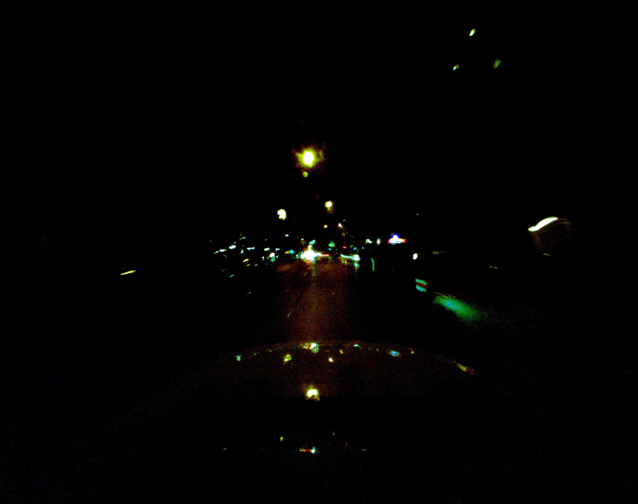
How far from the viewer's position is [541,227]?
45.0 feet

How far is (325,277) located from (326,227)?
41.8 meters

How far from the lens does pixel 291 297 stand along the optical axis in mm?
7966

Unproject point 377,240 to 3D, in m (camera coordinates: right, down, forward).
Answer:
(9.19, -1.69, 40.20)

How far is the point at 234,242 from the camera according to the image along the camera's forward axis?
60.3 meters

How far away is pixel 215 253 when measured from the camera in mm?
31867

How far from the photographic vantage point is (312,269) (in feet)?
67.4

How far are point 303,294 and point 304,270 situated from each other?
10.9m

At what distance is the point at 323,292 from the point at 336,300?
4.95 ft

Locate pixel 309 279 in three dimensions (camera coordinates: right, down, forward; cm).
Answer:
(-77, 159, 1306)

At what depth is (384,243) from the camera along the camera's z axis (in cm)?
3314

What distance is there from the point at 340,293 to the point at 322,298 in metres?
0.95

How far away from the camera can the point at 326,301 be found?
7236 millimetres

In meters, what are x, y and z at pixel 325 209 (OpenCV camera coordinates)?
(0.39, -7.87, 46.66)

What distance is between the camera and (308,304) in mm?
7022

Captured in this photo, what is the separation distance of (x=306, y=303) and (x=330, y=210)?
34.8 metres

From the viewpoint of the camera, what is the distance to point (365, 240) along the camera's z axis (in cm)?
4221

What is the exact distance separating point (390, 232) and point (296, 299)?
91.1ft
